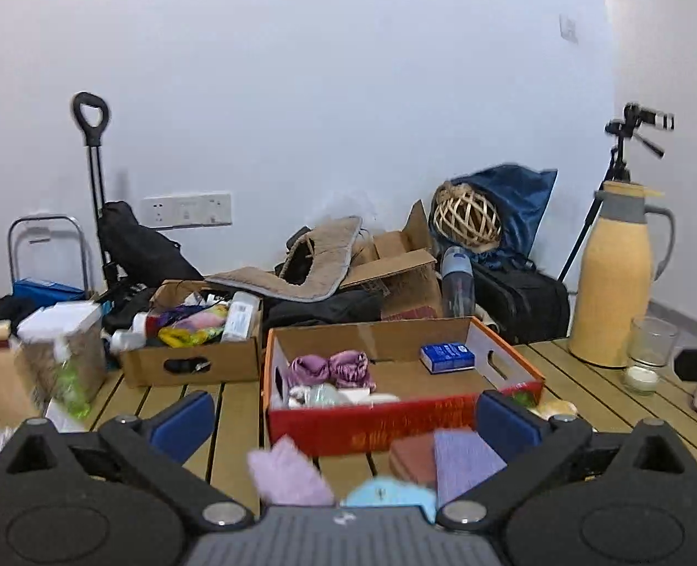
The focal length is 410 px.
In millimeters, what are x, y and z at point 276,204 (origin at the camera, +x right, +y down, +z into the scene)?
(-201, -222, 1134)

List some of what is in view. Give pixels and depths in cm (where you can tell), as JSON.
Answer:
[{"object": "brown cloth", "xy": [412, 460], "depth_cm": 37.7}, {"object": "tripod", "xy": [618, 174]}, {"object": "purple cloth", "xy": [464, 462], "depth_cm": 34.4}, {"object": "jar", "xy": [92, 349], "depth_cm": 52.8}, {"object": "yellow thermos jug", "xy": [618, 284], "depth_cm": 56.2}, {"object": "blue tissue pack", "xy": [448, 356], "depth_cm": 61.4}]

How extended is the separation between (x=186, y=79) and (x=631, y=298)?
3.859 ft

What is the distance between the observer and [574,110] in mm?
1216

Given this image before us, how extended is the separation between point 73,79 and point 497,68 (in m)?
1.313

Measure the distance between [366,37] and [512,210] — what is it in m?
0.651

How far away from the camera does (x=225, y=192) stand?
109.9cm

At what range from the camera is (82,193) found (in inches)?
39.49

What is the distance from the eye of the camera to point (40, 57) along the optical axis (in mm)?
850

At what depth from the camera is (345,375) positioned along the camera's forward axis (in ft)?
1.826

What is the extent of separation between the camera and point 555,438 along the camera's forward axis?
8.1 centimetres

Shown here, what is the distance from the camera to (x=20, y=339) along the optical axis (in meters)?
0.446

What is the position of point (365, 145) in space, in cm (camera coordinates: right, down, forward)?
(4.9, -39.4, 113.3)

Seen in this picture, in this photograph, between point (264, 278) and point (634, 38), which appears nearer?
point (264, 278)

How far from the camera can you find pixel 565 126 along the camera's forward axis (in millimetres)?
1225

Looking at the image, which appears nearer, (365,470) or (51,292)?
(365,470)

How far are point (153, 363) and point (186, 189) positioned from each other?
667mm
